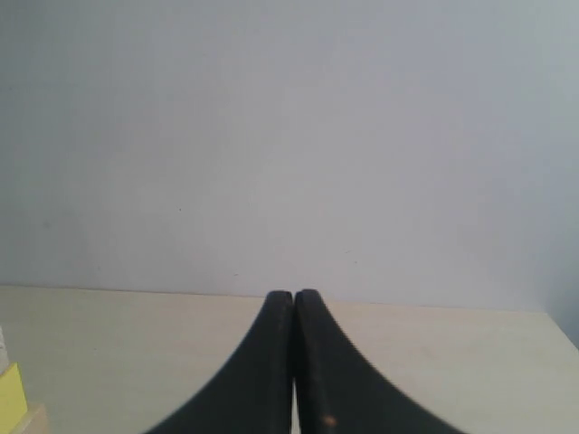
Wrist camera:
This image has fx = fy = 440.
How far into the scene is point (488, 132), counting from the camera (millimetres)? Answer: 700mm.
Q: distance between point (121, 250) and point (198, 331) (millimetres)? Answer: 220mm.
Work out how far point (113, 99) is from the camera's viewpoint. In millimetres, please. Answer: 721mm.
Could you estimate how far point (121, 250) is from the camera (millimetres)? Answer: 815mm.
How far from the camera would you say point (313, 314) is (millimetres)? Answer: 100mm.
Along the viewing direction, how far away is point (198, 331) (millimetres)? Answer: 722mm.
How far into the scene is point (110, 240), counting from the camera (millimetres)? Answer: 810mm.
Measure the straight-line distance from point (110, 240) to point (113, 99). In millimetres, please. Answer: 256mm.
